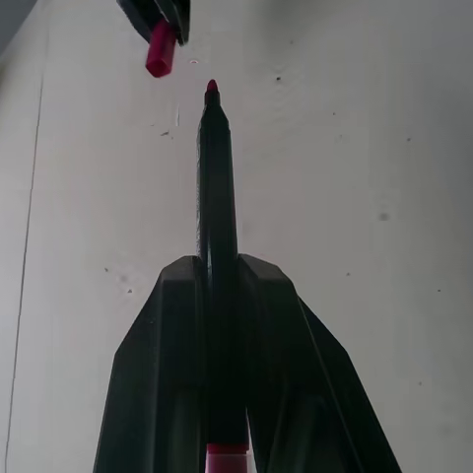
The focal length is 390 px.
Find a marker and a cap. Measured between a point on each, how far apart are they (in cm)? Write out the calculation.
Marker: at (215, 198), depth ≈ 9.6 cm
Cap: at (159, 49), depth ≈ 17.5 cm
Gap in the image plane ≈ 7.8 cm
Depth gap = 17.5 - 9.6 = 7.9 cm
Total distance = √(gap in the image plane² + depth gap²) = √(7.8² + 7.9²) = 11.1 cm
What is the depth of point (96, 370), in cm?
18.0
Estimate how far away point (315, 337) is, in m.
0.066
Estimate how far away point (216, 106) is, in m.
0.107
